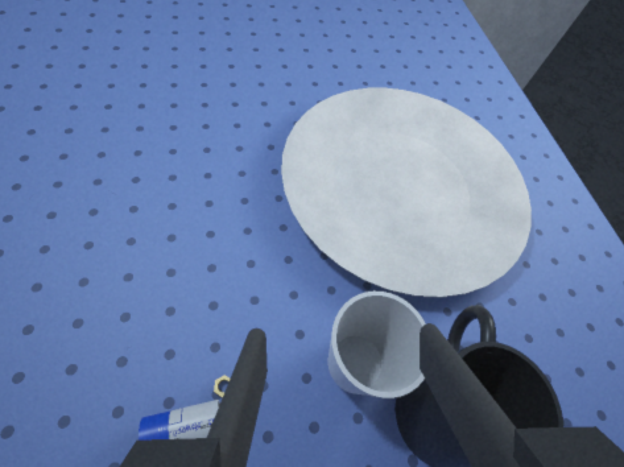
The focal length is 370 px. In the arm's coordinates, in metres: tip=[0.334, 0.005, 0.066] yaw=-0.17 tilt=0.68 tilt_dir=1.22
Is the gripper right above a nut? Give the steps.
Nut: pixel (217, 384)
Going straight down, the gripper lands at: (301, 395)
Error right in the picture ≈ -0.063 m
Error up in the picture ≈ 0.007 m
Picture right, in the arm's axes = (cos(yaw), sin(yaw)) = (cos(-0.17), sin(-0.17)) = (0.986, -0.169)
Picture up, in the arm's axes = (-sin(yaw), cos(yaw)) = (0.169, 0.986)
Move = error right × picture right + error up × picture up = -0.063 × (0.986, -0.169) + 0.007 × (0.169, 0.986) = (-0.061, 0.018) m
Goal = tip + move = (0.334, 0.005) + (-0.061, 0.018) = (0.273, 0.023) m
Distance to move = √((-0.061)² + 0.018²) = 0.064 m
Lined up (within 0.02 m)? 0.064 ≥ 0.02, so no
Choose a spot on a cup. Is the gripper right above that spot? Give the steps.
Cup: pixel (376, 346)
Going straight down, the gripper lands at: (301, 395)
Error right in the picture ≈ 0.061 m
Error up in the picture ≈ 0.035 m
Picture right, in the arm's axes = (cos(yaw), sin(yaw)) = (cos(-0.17), sin(-0.17)) = (0.986, -0.169)
Picture up, in the arm's axes = (-sin(yaw), cos(yaw)) = (0.169, 0.986)
Move = error right × picture right + error up × picture up = 0.061 × (0.986, -0.169) + 0.035 × (0.169, 0.986) = (0.066, 0.024) m
Goal = tip + move = (0.334, 0.005) + (0.066, 0.024) = (0.400, 0.029) m
Distance to move = √(0.066² + 0.024²) = 0.070 m
Lined up (within 0.02 m)? 0.070 ≥ 0.02, so no
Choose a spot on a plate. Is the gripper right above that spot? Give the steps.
Plate: pixel (406, 191)
Going straight down, the gripper lands at: (301, 395)
Error right in the picture ≈ 0.113 m
Error up in the picture ≈ 0.194 m
Picture right, in the arm's axes = (cos(yaw), sin(yaw)) = (cos(-0.17), sin(-0.17)) = (0.986, -0.169)
Picture up, in the arm's axes = (-sin(yaw), cos(yaw)) = (0.169, 0.986)
Move = error right × picture right + error up × picture up = 0.113 × (0.986, -0.169) + 0.194 × (0.169, 0.986) = (0.144, 0.172) m
Goal = tip + move = (0.334, 0.005) + (0.144, 0.172) = (0.478, 0.177) m
Distance to move = √(0.144² + 0.172²) = 0.224 m
Lined up (within 0.02 m)? 0.224 ≥ 0.02, so no
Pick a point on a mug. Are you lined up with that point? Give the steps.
Mug: pixel (500, 380)
Going straight down, the gripper lands at: (301, 395)
Error right in the picture ≈ 0.134 m
Error up in the picture ≈ 0.003 m
Picture right, in the arm's axes = (cos(yaw), sin(yaw)) = (cos(-0.17), sin(-0.17)) = (0.986, -0.169)
Picture up, in the arm's axes = (-sin(yaw), cos(yaw)) = (0.169, 0.986)
Move = error right × picture right + error up × picture up = 0.134 × (0.986, -0.169) + 0.003 × (0.169, 0.986) = (0.133, -0.020) m
Goal = tip + move = (0.334, 0.005) + (0.133, -0.020) = (0.467, -0.015) m
Distance to move = √(0.133² + (-0.020)²) = 0.134 m
Lined up (within 0.02 m)? 0.134 ≥ 0.02, so no
